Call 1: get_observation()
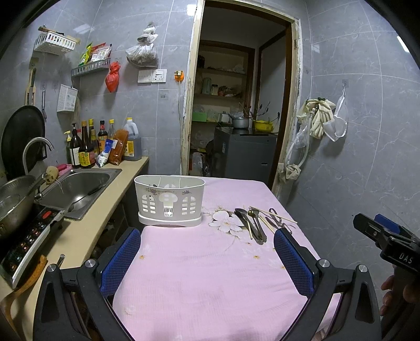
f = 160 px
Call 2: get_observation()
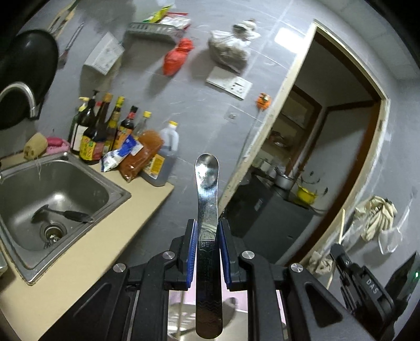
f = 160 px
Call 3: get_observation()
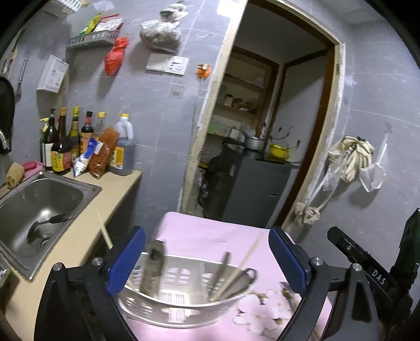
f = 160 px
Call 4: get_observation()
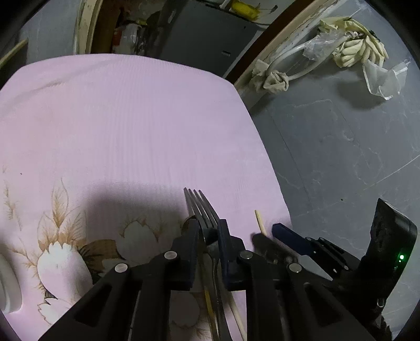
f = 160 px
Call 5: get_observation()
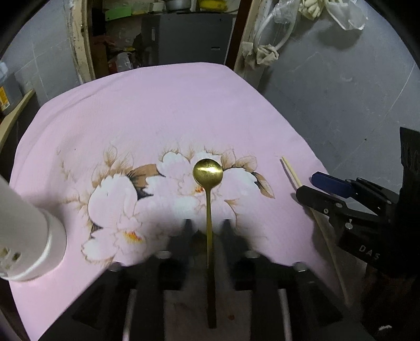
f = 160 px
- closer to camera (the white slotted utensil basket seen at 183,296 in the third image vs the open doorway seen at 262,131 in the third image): The white slotted utensil basket.
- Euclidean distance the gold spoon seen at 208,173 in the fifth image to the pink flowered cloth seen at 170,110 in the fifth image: 4.3in.
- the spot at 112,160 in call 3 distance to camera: 22.9in.
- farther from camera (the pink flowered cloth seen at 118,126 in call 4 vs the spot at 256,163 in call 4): The spot at 256,163 in call 4.
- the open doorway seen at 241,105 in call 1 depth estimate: 81.2in.
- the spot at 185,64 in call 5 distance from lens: 11.1in.
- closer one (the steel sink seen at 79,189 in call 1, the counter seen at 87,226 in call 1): The counter.
